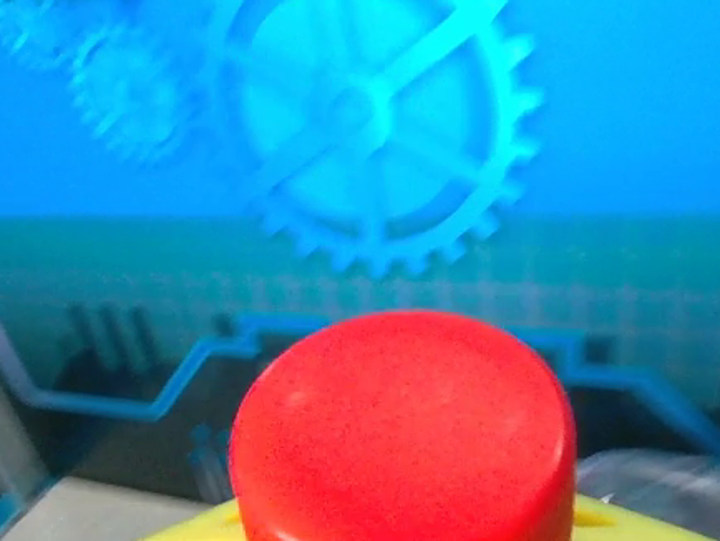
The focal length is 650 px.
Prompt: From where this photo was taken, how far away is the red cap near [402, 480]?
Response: That's 0.056 metres.

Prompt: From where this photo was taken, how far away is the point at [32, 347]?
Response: That's 0.818 metres.

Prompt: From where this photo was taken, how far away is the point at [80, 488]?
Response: That's 0.917 metres.

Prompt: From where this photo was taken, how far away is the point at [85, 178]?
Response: That's 0.648 metres.

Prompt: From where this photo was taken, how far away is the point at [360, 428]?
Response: That's 0.061 metres.

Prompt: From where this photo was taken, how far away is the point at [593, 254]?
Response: That's 0.485 metres.

